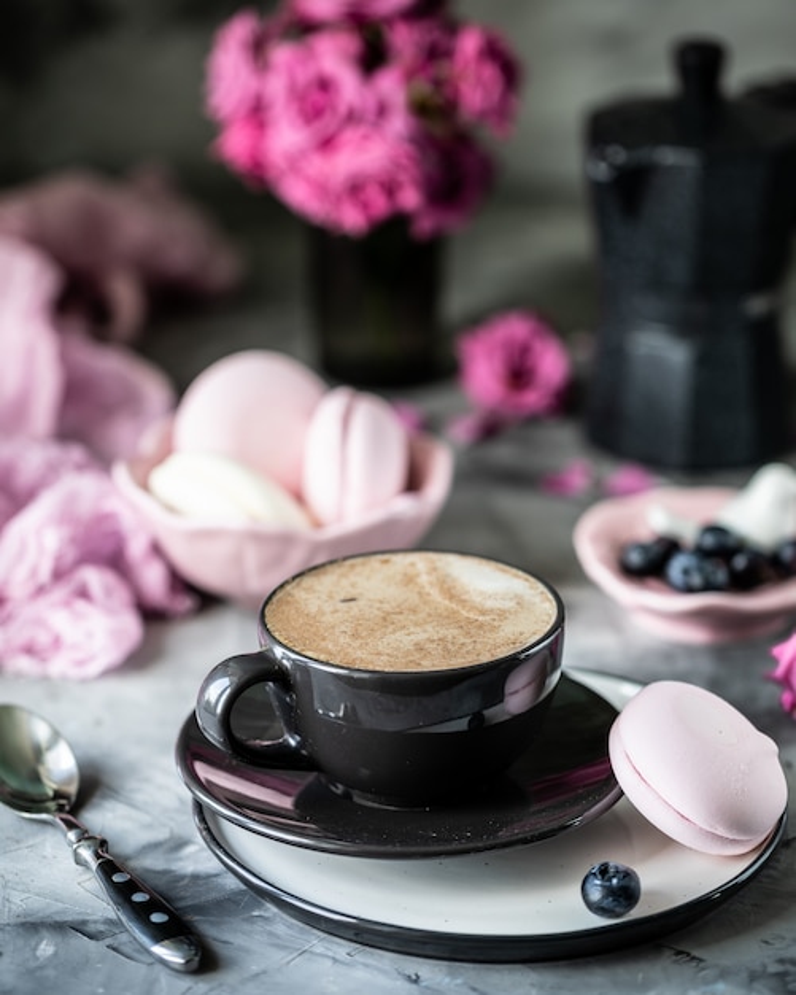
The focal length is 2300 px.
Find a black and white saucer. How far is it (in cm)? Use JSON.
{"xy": [486, 882], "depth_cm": 65.6}
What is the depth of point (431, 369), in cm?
116.7
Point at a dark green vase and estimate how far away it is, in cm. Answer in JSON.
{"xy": [378, 305], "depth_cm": 114.1}
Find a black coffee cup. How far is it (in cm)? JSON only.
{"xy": [396, 674], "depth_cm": 64.2}
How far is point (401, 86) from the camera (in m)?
1.048
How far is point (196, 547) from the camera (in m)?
0.837
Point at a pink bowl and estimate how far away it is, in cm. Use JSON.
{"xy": [282, 549], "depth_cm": 82.9}
